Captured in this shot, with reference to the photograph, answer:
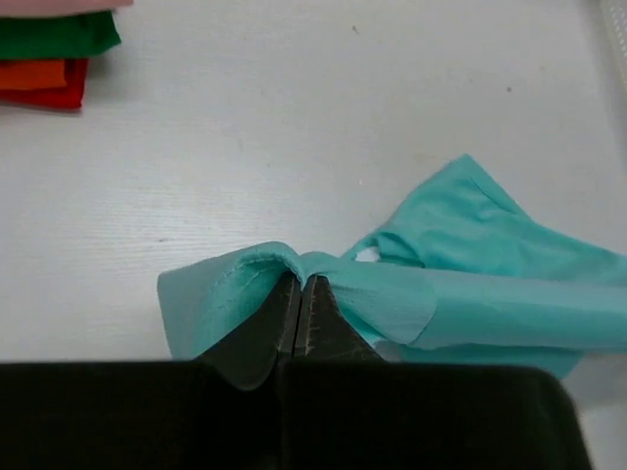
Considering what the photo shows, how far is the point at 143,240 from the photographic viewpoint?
37.1 cm

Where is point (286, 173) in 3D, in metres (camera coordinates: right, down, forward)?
(-0.024, -0.056, 0.427)

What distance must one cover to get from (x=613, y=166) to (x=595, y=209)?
0.08 metres

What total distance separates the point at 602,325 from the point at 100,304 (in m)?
0.40

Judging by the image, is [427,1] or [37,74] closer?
[37,74]

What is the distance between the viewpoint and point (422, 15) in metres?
0.53

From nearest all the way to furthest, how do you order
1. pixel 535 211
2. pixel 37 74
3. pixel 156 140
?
pixel 37 74 → pixel 156 140 → pixel 535 211

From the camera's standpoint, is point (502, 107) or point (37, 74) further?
point (502, 107)

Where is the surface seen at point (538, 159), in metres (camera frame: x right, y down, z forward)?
(0.265, -0.089, 0.538)

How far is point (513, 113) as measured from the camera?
1.782ft

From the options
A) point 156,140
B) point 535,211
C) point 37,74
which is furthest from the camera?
point 535,211

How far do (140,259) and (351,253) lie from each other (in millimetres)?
179

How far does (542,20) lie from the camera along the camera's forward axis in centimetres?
60.4

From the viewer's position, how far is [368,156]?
1.515ft

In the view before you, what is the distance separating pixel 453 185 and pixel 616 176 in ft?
0.88

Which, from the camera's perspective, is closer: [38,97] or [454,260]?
[38,97]

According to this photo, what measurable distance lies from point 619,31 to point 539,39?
0.13 m

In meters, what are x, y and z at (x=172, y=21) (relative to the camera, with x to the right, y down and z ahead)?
(-0.130, -0.197, 0.427)

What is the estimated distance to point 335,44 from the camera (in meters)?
0.48

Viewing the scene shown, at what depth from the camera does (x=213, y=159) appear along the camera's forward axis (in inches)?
16.04

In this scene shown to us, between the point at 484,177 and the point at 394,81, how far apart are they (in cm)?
14.1

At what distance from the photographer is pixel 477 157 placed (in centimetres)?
50.8

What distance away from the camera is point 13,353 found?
32.4cm
